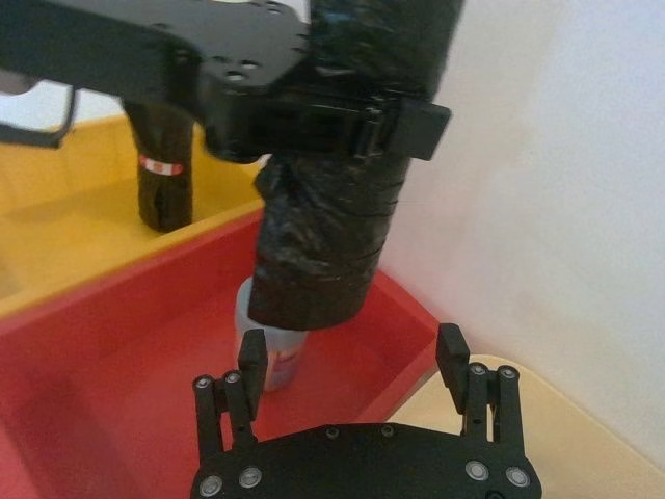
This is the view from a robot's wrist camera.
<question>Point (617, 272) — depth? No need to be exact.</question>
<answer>21cm.</answer>
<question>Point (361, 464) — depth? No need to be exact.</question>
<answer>10cm.</answer>
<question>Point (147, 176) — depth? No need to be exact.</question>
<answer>34cm.</answer>
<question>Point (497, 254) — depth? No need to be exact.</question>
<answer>26cm.</answer>
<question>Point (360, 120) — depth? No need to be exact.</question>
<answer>12cm.</answer>
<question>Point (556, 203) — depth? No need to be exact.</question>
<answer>22cm.</answer>
